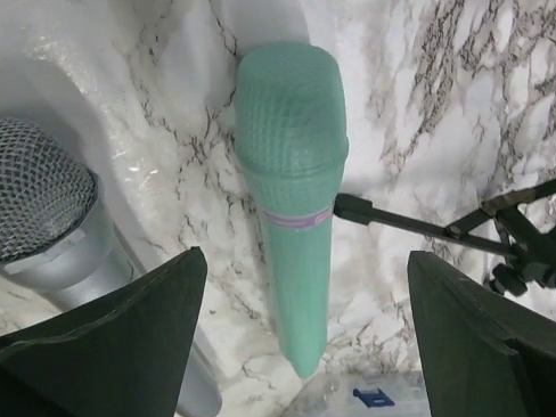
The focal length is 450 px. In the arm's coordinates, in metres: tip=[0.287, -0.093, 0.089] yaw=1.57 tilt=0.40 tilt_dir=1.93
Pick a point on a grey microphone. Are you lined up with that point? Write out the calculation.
Grey microphone: pixel (35, 222)
Going straight down, the gripper lands at: (278, 195)
Gap right in the image: about -0.079 m
Gap up in the image: about 0.016 m (measured parallel to the ground, though from here the point appears below the landing spot)
Image right, in the arm's axes = (cos(yaw), sin(yaw)) = (cos(1.57), sin(1.57)) = (0.001, 1.000)
Image up, in the arm's axes = (-sin(yaw), cos(yaw)) = (-1.000, 0.001)
Move = gap right * image right + gap up * image up = -0.079 * (0.001, 1.000) + 0.016 * (-1.000, 0.001) = (-0.016, -0.079) m
Target = tip + move = (0.287, -0.093) + (-0.016, -0.079) = (0.271, -0.172) m
Length of the move = sqrt((-0.016)^2 + (-0.079)^2) = 0.081 m
Lined up (within 0.02 m)? 0.081 >= 0.02, so no
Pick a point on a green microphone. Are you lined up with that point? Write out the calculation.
Green microphone: pixel (292, 144)
Going straight down, the gripper lands at: (278, 195)
Gap right in the image: about 0.007 m
Gap up in the image: about 0.023 m
Image right, in the arm's axes = (cos(yaw), sin(yaw)) = (cos(1.57), sin(1.57)) = (0.001, 1.000)
Image up, in the arm's axes = (-sin(yaw), cos(yaw)) = (-1.000, 0.001)
Move = gap right * image right + gap up * image up = 0.007 * (0.001, 1.000) + 0.023 * (-1.000, 0.001) = (-0.023, 0.007) m
Target = tip + move = (0.287, -0.093) + (-0.023, 0.007) = (0.264, -0.086) m
Length of the move = sqrt((-0.023)^2 + 0.007^2) = 0.024 m
Lined up (within 0.02 m)? 0.024 >= 0.02, so no
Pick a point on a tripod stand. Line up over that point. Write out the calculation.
Tripod stand: pixel (545, 258)
Going straight down, the gripper lands at: (278, 195)
Gap right in the image: about 0.136 m
Gap up in the image: about -0.068 m
Image right, in the arm's axes = (cos(yaw), sin(yaw)) = (cos(1.57), sin(1.57)) = (0.001, 1.000)
Image up, in the arm's axes = (-sin(yaw), cos(yaw)) = (-1.000, 0.001)
Move = gap right * image right + gap up * image up = 0.136 * (0.001, 1.000) + (-0.068) * (-1.000, 0.001) = (0.068, 0.136) m
Target = tip + move = (0.287, -0.093) + (0.068, 0.136) = (0.355, 0.043) m
Length of the move = sqrt(0.068^2 + 0.136^2) = 0.152 m
Already lined up (within 0.02 m)? 0.152 >= 0.02, so no
